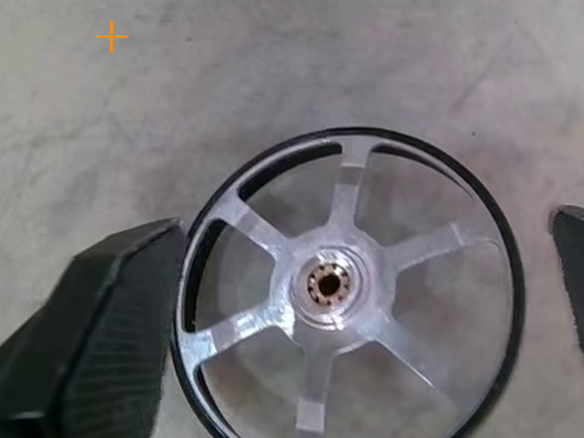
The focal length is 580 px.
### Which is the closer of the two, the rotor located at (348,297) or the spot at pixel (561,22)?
the rotor located at (348,297)

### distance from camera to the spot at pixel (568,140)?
14.3 cm

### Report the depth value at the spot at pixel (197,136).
14.9 cm

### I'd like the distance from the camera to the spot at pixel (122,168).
14.7 cm

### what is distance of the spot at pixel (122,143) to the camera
14.9 cm

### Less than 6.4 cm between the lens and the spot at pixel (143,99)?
no

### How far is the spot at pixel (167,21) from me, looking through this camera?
15.9 cm

